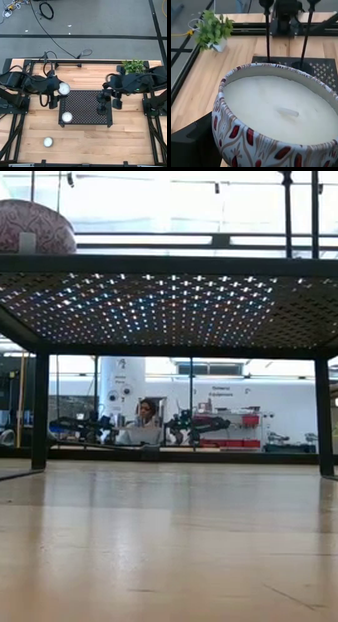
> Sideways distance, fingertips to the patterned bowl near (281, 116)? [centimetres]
0.2 cm to the right
